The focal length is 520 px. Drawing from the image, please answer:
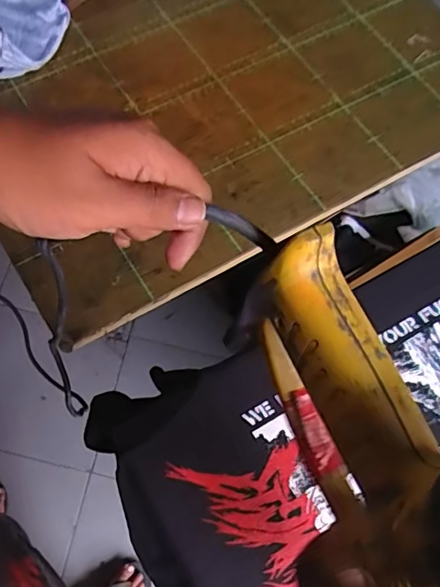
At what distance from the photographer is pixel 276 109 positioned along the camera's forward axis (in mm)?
600

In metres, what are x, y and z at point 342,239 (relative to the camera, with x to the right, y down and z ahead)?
(0.264, -0.111, 1.247)

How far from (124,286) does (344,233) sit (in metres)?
0.833

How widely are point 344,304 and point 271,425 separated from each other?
0.756ft

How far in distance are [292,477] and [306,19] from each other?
50.6 cm

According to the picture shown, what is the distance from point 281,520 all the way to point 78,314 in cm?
25.4

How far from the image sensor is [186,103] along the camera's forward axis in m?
0.592

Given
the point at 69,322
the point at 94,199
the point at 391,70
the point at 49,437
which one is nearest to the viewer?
the point at 94,199

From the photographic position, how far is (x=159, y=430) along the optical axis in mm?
434

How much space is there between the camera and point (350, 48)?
64.7cm

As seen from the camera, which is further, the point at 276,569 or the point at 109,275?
the point at 109,275

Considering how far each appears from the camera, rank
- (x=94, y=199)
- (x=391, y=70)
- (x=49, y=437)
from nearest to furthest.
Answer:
(x=94, y=199) → (x=391, y=70) → (x=49, y=437)

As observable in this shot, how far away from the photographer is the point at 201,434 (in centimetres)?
43.7

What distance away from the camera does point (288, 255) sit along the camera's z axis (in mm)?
243

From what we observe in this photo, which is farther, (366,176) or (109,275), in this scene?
(366,176)

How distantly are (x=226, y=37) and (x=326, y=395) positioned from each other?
0.500m

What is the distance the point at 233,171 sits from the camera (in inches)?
22.11

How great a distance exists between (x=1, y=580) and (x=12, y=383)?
1.152 m

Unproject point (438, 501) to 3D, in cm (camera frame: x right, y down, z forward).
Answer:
(7.8, 7.6, 19.4)

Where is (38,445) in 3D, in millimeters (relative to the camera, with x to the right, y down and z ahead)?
(-481, 404, 1282)

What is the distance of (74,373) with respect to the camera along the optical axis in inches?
53.31

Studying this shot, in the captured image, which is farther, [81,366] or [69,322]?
[81,366]

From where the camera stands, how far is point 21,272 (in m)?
0.487
